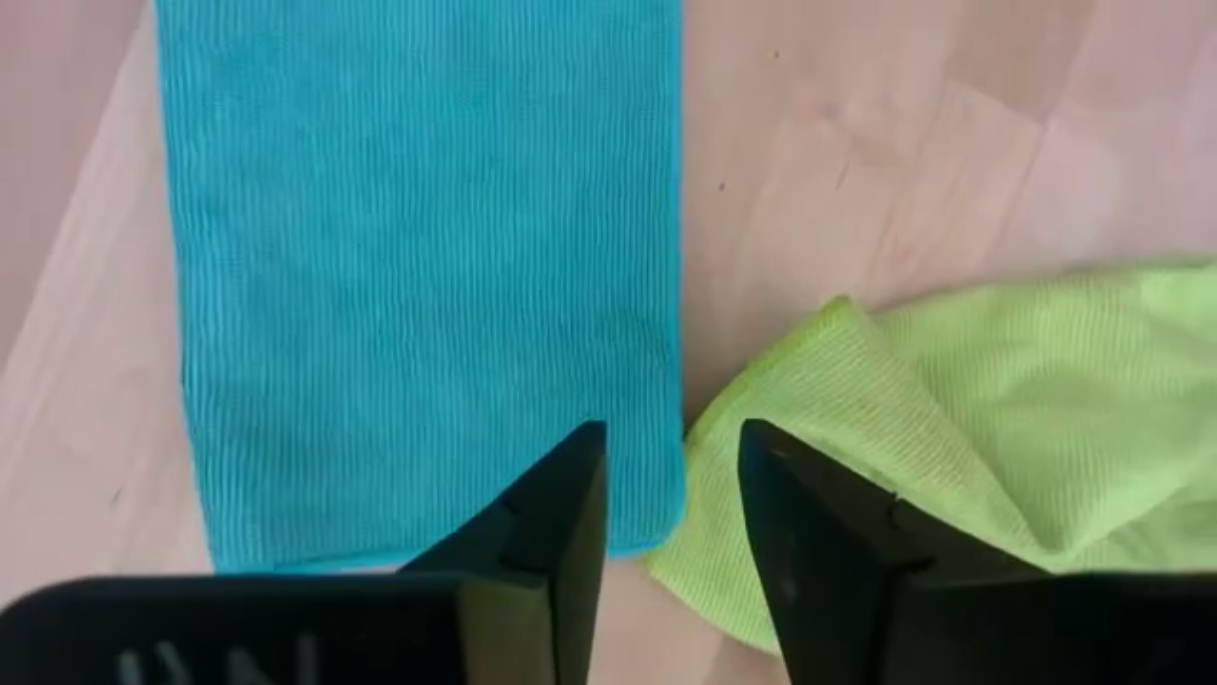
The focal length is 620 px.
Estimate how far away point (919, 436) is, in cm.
18.0
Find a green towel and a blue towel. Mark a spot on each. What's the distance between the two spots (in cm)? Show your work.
Green towel: at (1012, 398), depth ≈ 19.8 cm
Blue towel: at (424, 155), depth ≈ 18.3 cm
Gap in the image plane ≈ 20.0 cm
Depth gap = 19.8 - 18.3 = 1.5 cm
Distance = √(gap in the image plane² + depth gap²) = √(20.0² + 1.5²) = 20.1 cm
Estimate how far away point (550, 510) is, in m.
0.07
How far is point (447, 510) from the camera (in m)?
0.19
